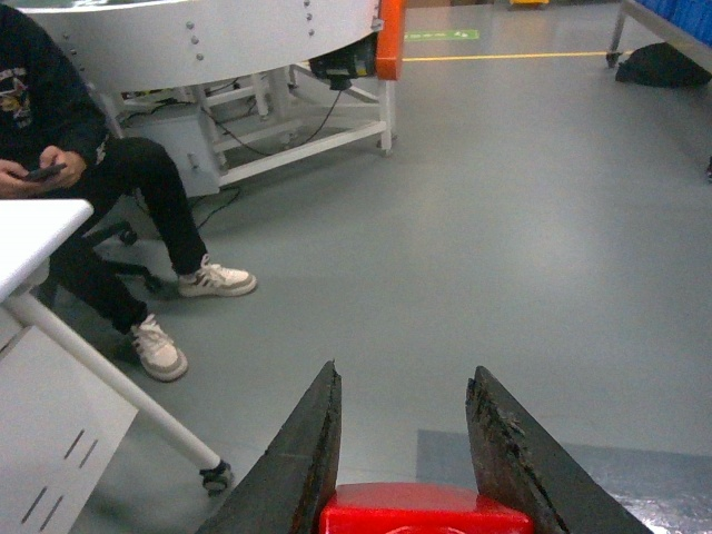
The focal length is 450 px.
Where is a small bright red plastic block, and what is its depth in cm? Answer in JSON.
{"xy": [461, 514], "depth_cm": 6.8}
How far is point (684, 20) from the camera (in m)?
2.141
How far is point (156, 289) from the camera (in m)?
1.618
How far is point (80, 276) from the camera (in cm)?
116.9
